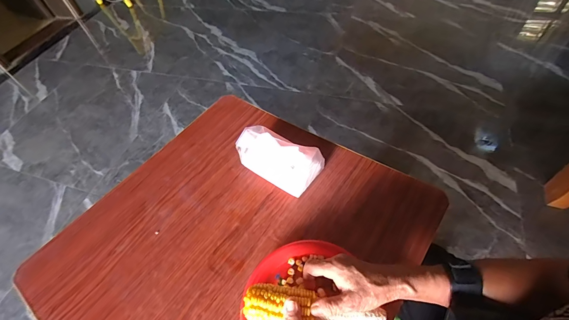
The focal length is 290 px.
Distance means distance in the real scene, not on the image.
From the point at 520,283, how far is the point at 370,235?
0.210m

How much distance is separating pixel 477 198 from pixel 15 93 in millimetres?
2676

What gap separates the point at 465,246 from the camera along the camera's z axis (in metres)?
0.952

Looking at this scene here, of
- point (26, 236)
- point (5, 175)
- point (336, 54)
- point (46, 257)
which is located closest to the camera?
point (46, 257)

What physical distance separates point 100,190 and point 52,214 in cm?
20.1

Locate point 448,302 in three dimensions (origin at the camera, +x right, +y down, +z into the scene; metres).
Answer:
(0.207, 0.180, 0.362)

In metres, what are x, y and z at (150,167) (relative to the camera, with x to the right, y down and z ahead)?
(-0.307, 0.018, 0.656)

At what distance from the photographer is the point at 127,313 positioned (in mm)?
477

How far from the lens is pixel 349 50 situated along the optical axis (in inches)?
80.42

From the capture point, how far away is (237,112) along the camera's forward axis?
2.441 feet

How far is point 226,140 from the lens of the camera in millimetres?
695

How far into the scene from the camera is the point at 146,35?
2.349 meters

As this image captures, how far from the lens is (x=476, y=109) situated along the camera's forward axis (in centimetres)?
151.4

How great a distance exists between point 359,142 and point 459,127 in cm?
51.2

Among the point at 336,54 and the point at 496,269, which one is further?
the point at 336,54

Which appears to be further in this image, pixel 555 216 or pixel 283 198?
pixel 555 216

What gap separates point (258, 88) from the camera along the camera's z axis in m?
1.701

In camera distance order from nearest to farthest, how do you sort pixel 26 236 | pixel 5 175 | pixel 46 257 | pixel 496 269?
1. pixel 496 269
2. pixel 46 257
3. pixel 26 236
4. pixel 5 175

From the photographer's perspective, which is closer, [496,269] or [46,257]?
[496,269]

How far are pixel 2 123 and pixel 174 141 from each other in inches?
70.75

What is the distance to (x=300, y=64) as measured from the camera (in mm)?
1902

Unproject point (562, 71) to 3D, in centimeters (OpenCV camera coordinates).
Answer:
(195.4, -62.1, 200.9)

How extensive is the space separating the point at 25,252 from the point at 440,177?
5.481ft
